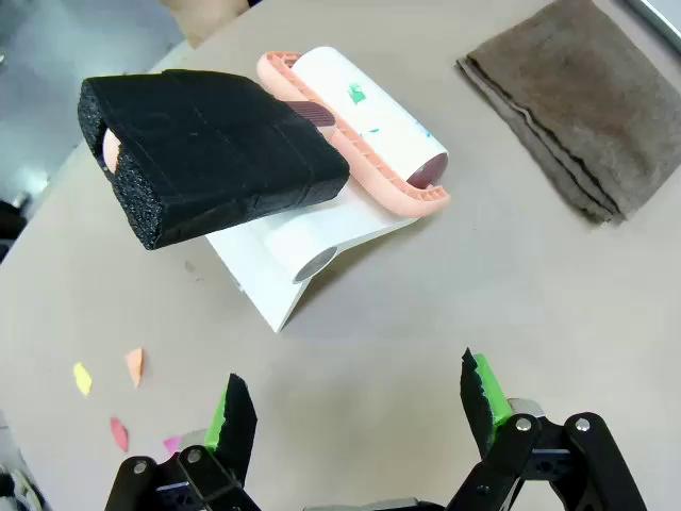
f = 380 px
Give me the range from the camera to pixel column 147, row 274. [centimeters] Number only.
26.4

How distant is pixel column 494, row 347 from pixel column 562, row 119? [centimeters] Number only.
16.7

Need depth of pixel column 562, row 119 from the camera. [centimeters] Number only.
22.8

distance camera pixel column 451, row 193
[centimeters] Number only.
24.3

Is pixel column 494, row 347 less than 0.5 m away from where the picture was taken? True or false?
True

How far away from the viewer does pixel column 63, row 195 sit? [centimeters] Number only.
28.6

